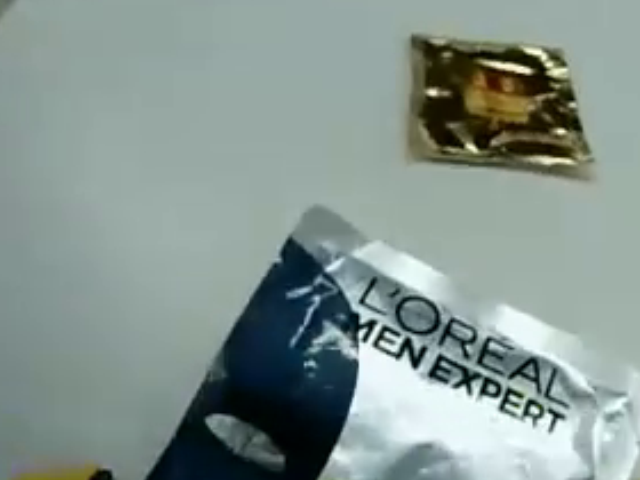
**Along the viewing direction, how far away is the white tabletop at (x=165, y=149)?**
167 mm

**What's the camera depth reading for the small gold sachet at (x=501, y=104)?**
167 mm

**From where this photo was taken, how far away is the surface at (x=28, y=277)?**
148 mm

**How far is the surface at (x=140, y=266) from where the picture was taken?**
146 mm

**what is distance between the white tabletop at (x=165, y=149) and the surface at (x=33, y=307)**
73 mm

